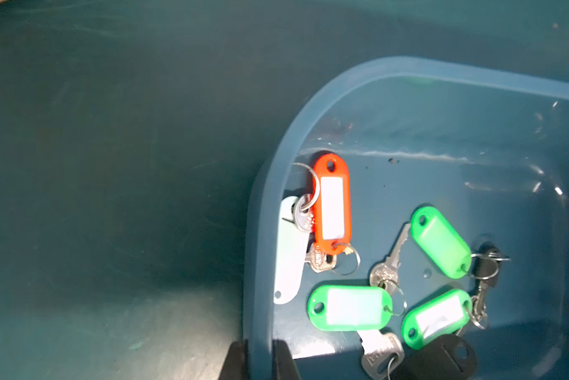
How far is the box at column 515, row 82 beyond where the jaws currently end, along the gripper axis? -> 5.1 cm.
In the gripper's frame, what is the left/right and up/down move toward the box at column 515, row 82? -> Right: 10.0 cm, then up: 7.0 cm.
